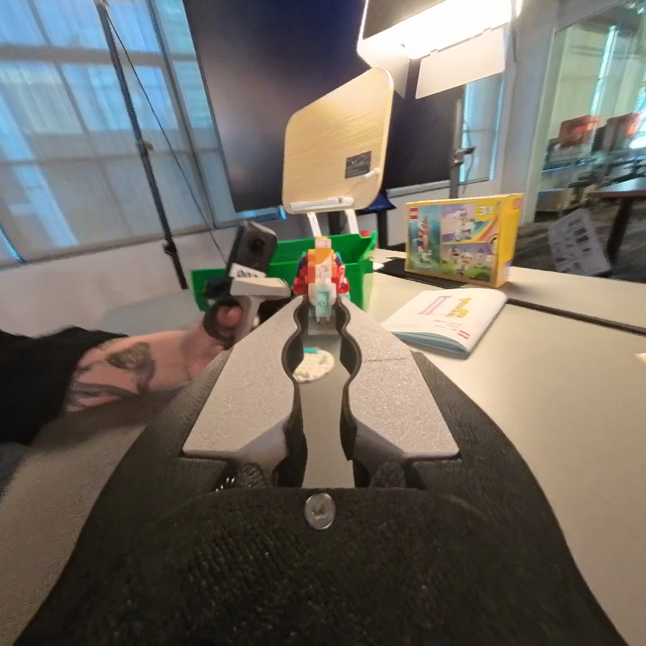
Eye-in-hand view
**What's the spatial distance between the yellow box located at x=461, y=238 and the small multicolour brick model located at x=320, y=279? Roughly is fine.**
Roughly 44 cm.

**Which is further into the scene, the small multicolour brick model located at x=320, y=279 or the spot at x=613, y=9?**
the spot at x=613, y=9

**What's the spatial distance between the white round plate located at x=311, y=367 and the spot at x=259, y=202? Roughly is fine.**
About 145 cm.

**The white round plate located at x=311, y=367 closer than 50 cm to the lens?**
yep

